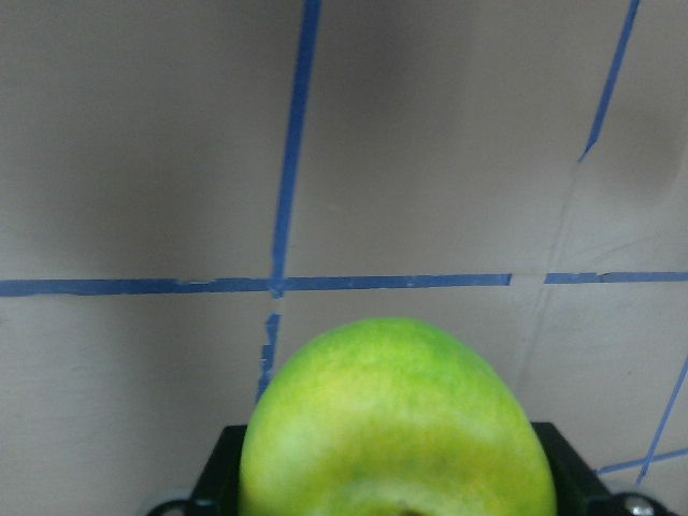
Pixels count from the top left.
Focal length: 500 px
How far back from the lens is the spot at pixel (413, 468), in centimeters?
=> around 11.5 cm
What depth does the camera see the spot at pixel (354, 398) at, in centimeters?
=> around 12.2 cm
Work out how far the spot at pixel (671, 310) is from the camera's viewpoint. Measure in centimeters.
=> around 51.6 cm
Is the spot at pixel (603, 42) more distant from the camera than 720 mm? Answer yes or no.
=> no
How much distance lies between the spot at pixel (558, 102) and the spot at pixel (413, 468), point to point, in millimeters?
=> around 337 mm
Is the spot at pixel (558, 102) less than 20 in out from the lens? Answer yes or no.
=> yes
